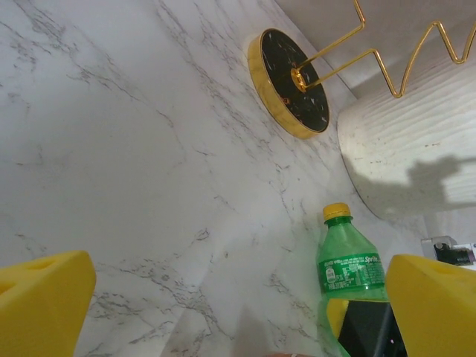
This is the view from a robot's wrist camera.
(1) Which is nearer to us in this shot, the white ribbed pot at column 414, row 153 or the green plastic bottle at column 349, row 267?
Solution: the green plastic bottle
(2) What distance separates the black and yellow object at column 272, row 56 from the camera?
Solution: 35.8 cm
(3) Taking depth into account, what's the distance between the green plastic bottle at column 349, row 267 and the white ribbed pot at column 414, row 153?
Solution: 21.1 cm
